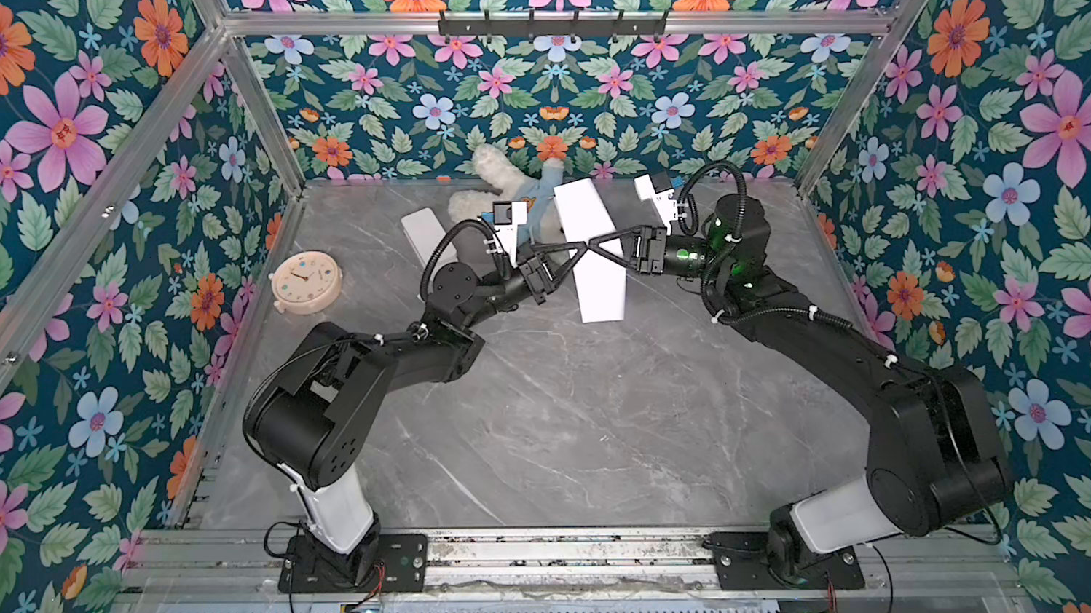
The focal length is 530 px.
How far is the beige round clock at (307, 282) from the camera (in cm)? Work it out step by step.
Endpoints: (270, 282), (344, 282)
True size ~ 14.3 cm
Apparent size = 344 - 270 = 74 px
Distance = focal length * true size / apparent size = 530 * 14.3 / 74 = 102.4 cm
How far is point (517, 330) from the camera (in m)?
0.991
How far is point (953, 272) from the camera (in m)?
0.859
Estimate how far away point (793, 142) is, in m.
1.177
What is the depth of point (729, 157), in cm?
121.5
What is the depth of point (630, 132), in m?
1.158
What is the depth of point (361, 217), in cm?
117.7
